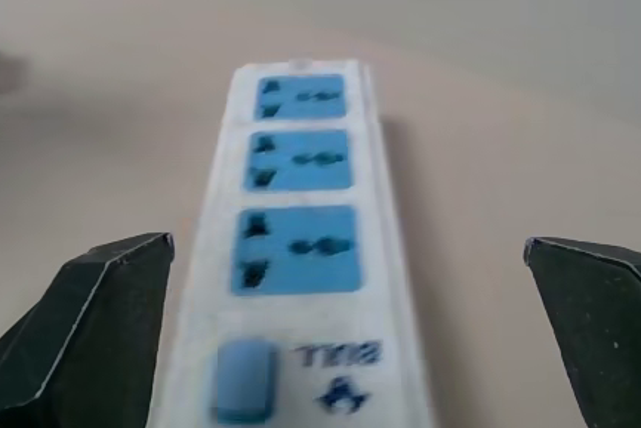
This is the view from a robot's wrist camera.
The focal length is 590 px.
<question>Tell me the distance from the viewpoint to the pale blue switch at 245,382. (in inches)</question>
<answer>about 4.9 inches</answer>
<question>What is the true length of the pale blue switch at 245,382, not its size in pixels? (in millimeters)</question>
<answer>about 19 millimeters</answer>
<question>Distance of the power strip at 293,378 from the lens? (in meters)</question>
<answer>about 0.127 meters</answer>
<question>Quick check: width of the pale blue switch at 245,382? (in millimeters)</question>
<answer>about 13 millimeters</answer>
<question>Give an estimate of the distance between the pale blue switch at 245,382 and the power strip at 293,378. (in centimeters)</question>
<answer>about 1.1 centimeters</answer>
